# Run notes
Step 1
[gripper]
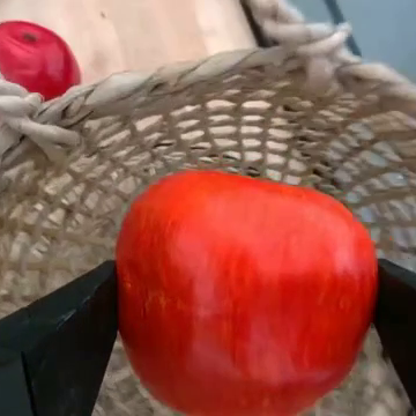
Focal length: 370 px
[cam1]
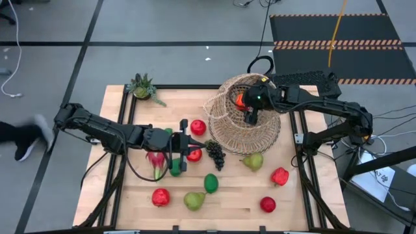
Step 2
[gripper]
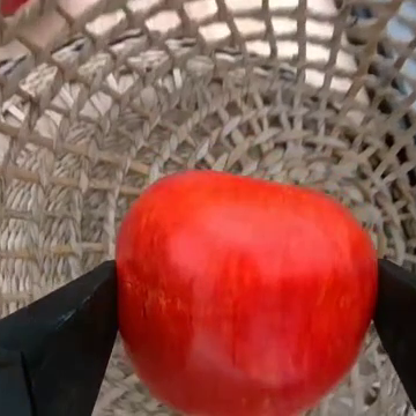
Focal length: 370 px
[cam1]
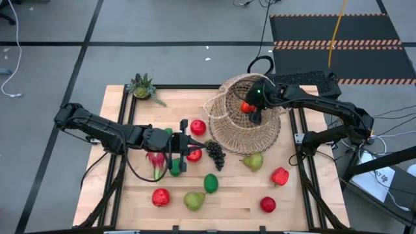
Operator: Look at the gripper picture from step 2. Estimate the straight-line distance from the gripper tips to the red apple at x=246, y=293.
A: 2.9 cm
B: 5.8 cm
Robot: A: 2.9 cm
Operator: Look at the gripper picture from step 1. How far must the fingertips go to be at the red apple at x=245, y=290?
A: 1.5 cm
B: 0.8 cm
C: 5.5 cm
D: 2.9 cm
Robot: D: 2.9 cm
